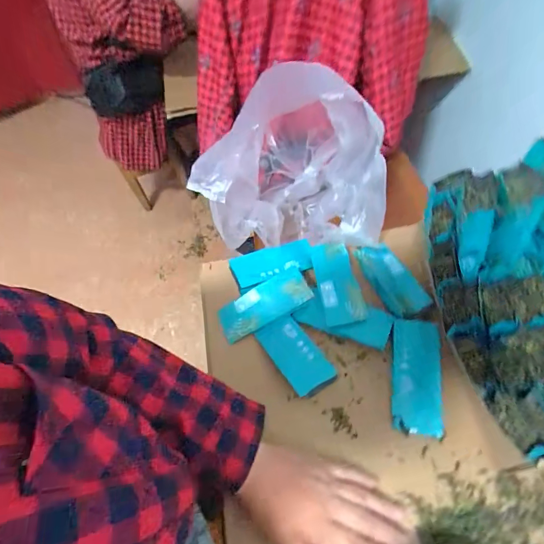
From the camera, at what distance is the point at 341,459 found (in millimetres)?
395

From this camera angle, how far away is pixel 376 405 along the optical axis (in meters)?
0.432

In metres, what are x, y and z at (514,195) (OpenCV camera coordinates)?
(0.228, -0.072, 0.333)

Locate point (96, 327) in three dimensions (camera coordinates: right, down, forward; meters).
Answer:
(-0.164, 0.052, 0.330)

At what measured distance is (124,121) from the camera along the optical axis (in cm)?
115.9

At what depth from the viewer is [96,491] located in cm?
19.7

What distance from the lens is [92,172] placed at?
1.351m

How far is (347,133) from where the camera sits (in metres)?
0.610

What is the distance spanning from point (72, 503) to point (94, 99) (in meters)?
1.220

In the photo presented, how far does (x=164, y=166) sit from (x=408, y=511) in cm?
130.4

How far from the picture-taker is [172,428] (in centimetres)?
32.7

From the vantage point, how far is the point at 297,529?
0.342 metres

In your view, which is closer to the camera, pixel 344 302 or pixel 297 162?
pixel 344 302

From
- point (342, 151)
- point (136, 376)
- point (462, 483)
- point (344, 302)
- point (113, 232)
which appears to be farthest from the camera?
point (113, 232)

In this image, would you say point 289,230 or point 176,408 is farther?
point 289,230

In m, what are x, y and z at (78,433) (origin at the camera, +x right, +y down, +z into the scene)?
(-0.111, 0.092, 0.203)

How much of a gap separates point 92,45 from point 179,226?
2.084ft

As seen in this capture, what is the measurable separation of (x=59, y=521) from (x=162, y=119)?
1158 mm

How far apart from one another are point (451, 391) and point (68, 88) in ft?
4.245

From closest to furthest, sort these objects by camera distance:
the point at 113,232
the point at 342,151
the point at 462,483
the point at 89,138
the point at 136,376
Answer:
the point at 136,376 → the point at 462,483 → the point at 342,151 → the point at 89,138 → the point at 113,232

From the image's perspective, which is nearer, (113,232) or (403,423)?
(403,423)

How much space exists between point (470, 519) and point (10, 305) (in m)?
0.465

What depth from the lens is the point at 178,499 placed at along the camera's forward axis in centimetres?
24.3
